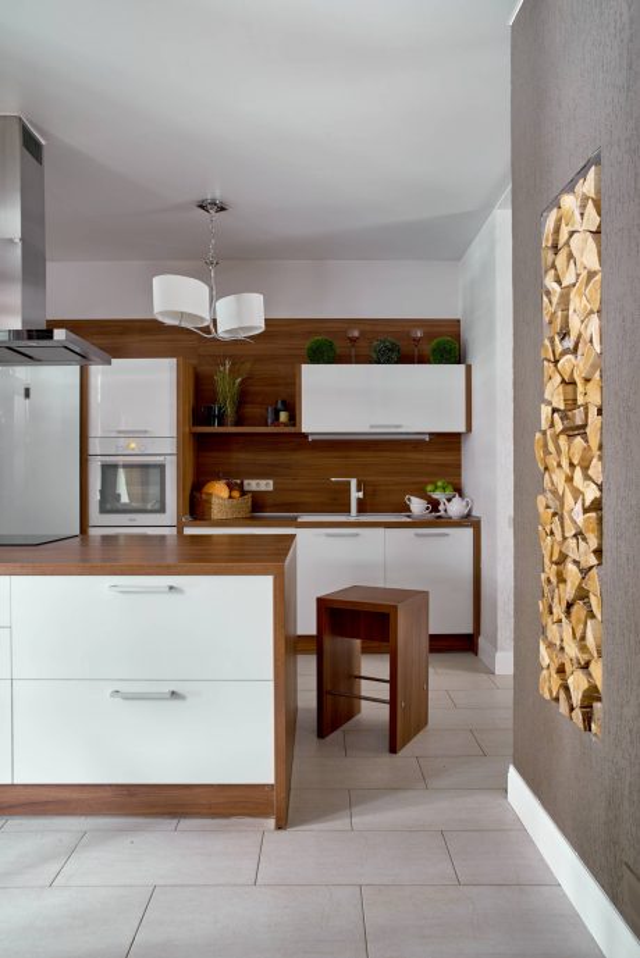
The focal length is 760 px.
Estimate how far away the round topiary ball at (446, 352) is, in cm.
527.7
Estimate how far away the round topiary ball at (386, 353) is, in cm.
528.1
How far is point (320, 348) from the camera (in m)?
5.29
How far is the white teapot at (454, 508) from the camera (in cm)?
512.9
